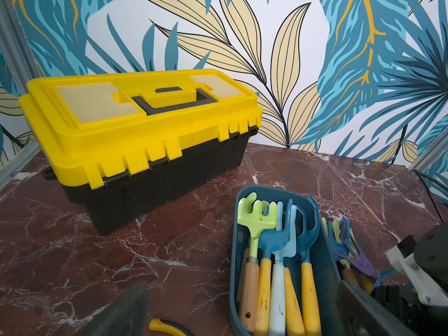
Q: In standard image coordinates, is the x value of the storage box near x=326, y=276 greater than half the image width?
A: yes
Q: Does the part of the storage box near x=326, y=276 fall inside the right half of the frame?
A: yes
Q: Turn this picture through a full turn: is the yellow-lidded toolbox near x=138, y=136 then on the right or left of it?
A: left
